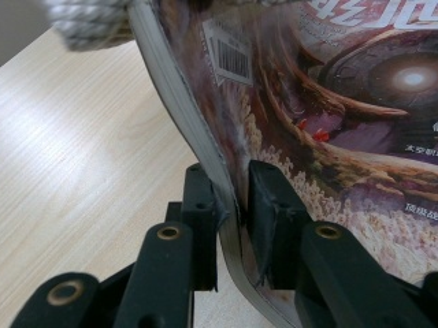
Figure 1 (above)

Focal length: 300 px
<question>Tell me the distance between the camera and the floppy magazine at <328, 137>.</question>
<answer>17.1 centimeters</answer>
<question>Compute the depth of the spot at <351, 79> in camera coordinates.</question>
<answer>19.2 centimeters</answer>
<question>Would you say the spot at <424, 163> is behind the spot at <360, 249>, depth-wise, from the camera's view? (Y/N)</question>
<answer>Y</answer>
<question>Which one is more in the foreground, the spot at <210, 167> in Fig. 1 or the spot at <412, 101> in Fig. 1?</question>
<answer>the spot at <210, 167> in Fig. 1</answer>
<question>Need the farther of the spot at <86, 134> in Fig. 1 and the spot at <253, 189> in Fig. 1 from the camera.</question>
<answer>the spot at <86, 134> in Fig. 1</answer>
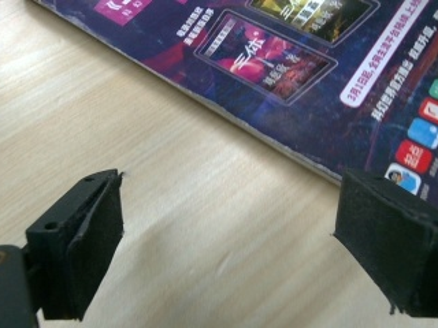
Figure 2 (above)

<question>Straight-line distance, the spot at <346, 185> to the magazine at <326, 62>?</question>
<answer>9.7 centimeters</answer>
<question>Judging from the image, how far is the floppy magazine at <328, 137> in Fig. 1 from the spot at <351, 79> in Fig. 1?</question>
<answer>4.9 centimeters</answer>
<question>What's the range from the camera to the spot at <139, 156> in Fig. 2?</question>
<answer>13.7 centimeters</answer>
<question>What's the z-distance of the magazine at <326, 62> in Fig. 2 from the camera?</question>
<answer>15.6 centimeters</answer>
